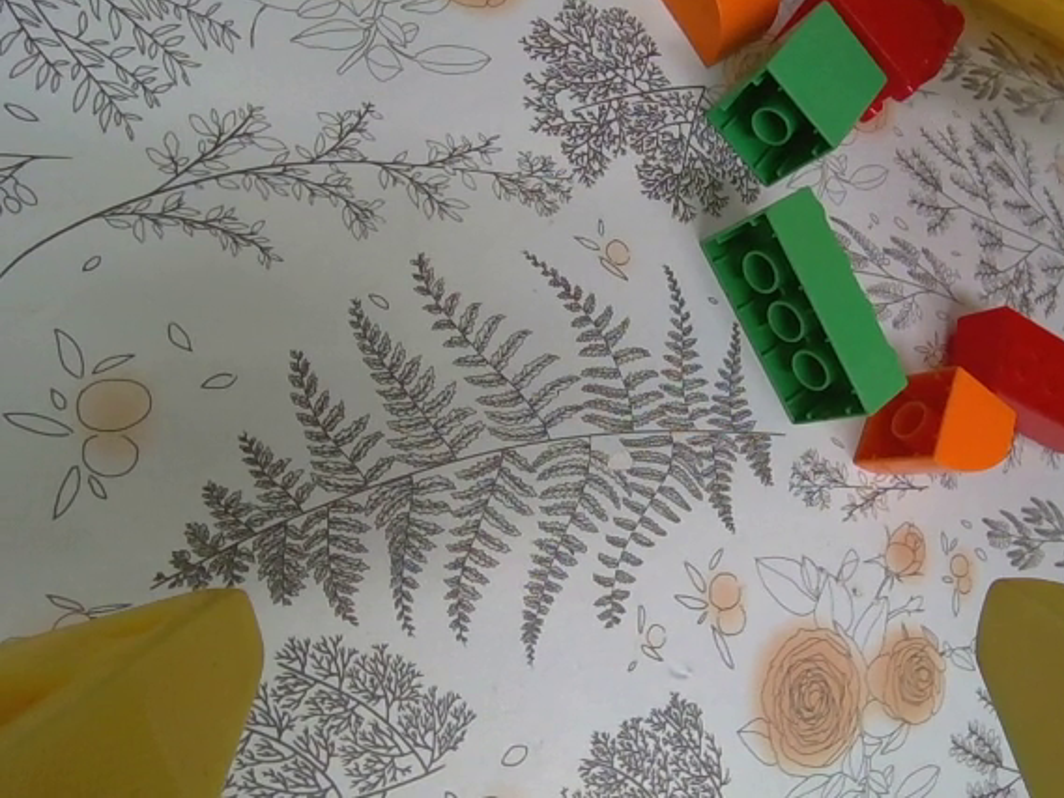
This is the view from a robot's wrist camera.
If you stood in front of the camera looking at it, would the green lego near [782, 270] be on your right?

no

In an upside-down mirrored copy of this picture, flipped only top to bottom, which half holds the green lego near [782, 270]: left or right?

right

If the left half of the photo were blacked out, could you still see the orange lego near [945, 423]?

yes

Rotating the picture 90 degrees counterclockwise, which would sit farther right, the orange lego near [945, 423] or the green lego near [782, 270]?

the orange lego

